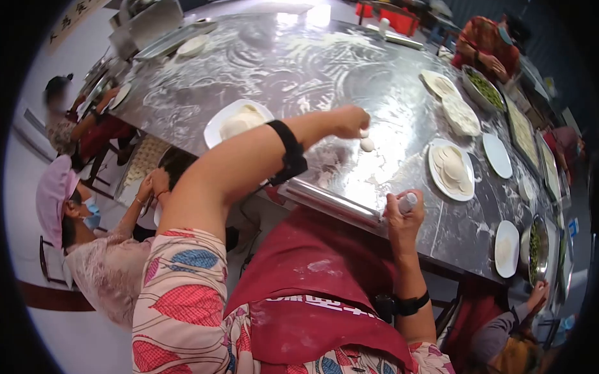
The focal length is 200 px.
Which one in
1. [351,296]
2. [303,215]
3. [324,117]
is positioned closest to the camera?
[324,117]

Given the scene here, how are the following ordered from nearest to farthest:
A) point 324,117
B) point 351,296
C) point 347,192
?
point 324,117
point 351,296
point 347,192

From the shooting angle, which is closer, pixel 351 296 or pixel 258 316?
pixel 258 316

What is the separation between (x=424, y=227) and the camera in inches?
15.42

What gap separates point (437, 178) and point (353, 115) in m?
0.295

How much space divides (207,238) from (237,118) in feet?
1.259

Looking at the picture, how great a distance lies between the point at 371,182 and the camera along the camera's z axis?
43.3 cm

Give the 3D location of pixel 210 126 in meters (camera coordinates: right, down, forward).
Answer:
(-0.238, -0.163, 0.473)

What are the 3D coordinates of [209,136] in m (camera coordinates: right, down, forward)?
(-0.231, -0.131, 0.459)

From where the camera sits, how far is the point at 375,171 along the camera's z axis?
0.443 metres

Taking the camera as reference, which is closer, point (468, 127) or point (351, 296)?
point (351, 296)

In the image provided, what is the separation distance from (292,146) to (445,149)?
464 millimetres

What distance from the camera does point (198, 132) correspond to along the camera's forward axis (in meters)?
0.494

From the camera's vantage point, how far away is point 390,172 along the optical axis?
1.443 feet

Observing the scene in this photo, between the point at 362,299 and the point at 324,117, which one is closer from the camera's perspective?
the point at 324,117

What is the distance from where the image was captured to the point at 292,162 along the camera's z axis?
284 millimetres

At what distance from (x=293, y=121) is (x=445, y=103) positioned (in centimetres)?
54.3

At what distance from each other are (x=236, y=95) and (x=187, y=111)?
6.78 inches

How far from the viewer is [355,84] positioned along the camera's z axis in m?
0.541

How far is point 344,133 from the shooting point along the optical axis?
0.329 m

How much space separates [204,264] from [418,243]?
428 millimetres

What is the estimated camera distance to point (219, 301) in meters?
0.145

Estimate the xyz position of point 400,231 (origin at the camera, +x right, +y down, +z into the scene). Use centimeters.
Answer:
(17.6, 7.6, 30.4)
